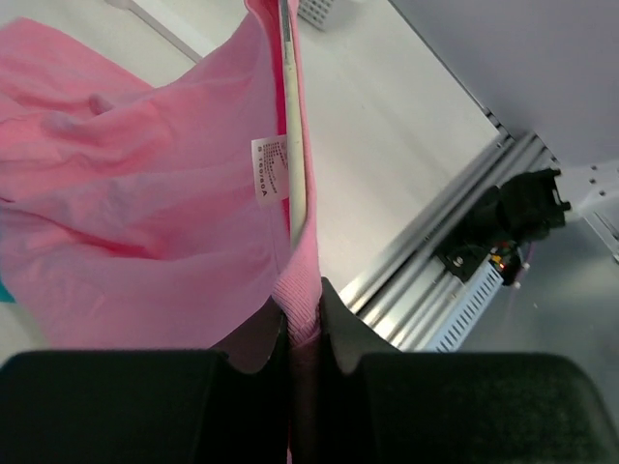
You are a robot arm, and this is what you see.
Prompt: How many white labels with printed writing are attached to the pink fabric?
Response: There is one white label visible on the fabric.

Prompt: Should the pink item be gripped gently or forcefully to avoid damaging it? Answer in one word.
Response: Gently

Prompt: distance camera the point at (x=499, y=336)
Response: 56.2 cm.

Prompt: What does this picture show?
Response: A black gripper is holding up a piece of cloth over a pale tabletop, with some machine parts at the right.

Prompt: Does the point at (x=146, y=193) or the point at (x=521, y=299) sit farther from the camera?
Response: The point at (x=521, y=299).

